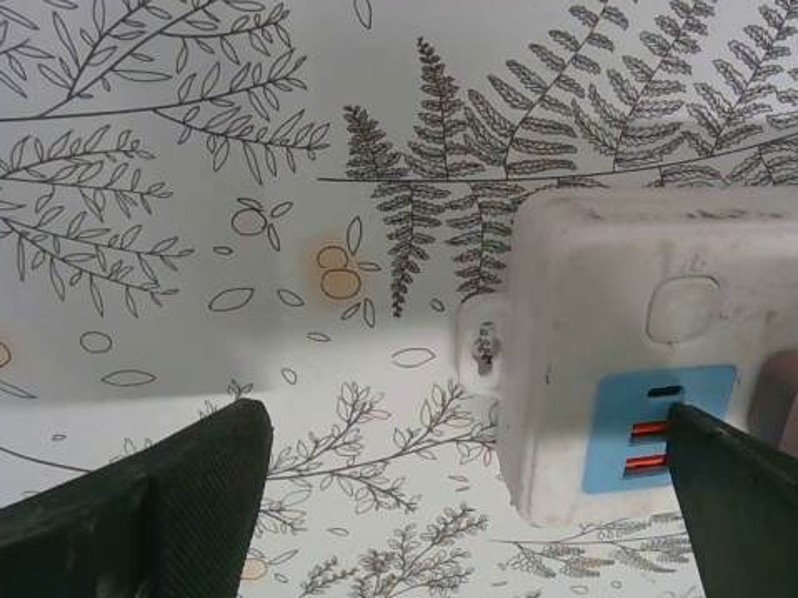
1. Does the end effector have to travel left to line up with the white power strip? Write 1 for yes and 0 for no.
0
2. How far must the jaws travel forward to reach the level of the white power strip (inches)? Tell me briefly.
The approach-axis offset between the TCP and the white power strip is 0.4 in.
